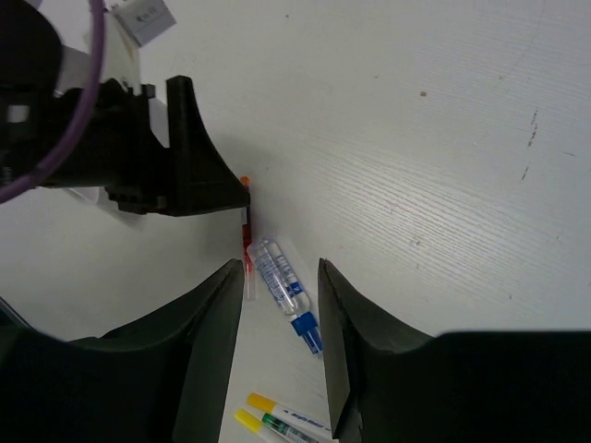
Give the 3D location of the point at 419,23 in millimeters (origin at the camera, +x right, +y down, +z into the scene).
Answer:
(135, -223, 391)

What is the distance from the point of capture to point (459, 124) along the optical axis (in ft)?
1.174

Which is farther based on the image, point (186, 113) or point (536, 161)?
point (536, 161)

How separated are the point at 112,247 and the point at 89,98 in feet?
1.024

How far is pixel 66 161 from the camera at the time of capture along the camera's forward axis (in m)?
0.229

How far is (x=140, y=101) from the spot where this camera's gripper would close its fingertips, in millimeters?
178

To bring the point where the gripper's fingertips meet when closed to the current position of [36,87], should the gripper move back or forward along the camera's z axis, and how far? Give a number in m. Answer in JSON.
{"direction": "forward", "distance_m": 0.021}

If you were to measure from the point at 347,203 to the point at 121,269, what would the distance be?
12.20 inches

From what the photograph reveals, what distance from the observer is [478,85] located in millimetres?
358

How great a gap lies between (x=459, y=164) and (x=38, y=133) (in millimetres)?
339

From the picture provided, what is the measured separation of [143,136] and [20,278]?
1.453 feet

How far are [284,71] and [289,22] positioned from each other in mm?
68

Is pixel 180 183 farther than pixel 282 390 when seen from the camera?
No

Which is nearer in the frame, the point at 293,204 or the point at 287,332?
the point at 287,332

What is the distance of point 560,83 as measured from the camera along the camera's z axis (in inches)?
13.10

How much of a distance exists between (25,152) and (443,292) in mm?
339

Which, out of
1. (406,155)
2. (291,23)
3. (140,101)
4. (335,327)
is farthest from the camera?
(291,23)

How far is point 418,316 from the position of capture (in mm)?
340

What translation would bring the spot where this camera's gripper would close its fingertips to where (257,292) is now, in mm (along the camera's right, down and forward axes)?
(-37, 55, 251)

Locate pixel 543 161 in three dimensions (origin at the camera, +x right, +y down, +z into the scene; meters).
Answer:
(0.226, -0.059, 0.326)

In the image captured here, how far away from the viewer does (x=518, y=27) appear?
35.5 cm

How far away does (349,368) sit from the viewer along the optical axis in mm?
65

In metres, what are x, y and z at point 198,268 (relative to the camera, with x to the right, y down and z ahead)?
(-0.117, 0.049, 0.433)

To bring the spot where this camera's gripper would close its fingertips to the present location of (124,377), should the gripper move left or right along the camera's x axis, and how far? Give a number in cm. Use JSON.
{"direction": "left", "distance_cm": 1.7}

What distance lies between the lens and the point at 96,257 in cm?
49.4

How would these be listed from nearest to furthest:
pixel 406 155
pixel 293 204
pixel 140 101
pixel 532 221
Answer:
pixel 140 101 → pixel 532 221 → pixel 406 155 → pixel 293 204

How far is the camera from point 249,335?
1.294 feet
